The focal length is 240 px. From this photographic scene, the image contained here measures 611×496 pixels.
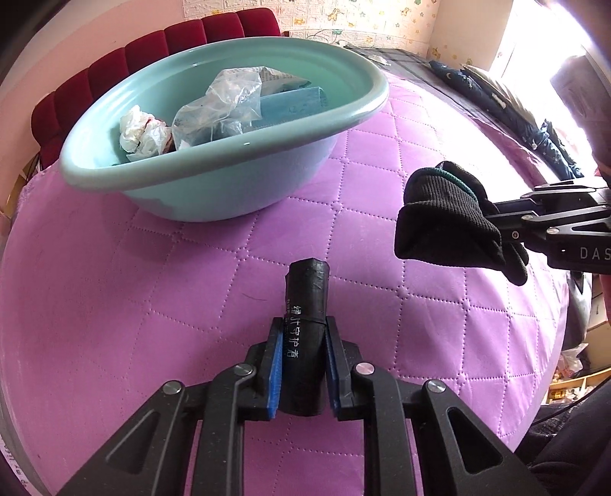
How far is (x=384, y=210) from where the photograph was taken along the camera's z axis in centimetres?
18.6

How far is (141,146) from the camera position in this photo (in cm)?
16.0

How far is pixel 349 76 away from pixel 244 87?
97 millimetres

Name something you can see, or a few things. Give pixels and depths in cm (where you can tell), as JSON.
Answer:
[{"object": "light blue basin", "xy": [237, 191], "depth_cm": 12.7}, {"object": "blue packet", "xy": [298, 103], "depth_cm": 14.8}, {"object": "purple quilted cover", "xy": [153, 305], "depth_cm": 14.4}, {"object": "red padded headboard", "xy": [153, 50]}]

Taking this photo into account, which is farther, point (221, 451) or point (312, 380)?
point (312, 380)

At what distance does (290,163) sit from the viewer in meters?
0.125

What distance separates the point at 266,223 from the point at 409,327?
130mm

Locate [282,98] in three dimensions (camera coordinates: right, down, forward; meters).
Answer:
(-0.015, -0.129, 0.150)

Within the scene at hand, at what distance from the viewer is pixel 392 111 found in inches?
10.04

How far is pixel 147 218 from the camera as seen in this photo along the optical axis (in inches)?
6.81

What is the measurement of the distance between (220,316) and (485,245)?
0.160 m

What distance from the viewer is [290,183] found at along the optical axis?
155 mm

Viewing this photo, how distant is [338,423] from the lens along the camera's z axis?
12.1 cm

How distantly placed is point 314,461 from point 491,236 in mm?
163

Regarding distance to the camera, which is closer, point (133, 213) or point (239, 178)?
point (239, 178)

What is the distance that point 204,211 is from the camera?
0.142m

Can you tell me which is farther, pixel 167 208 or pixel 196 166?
pixel 167 208

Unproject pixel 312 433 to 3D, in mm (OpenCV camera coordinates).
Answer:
(7, 105, 118)
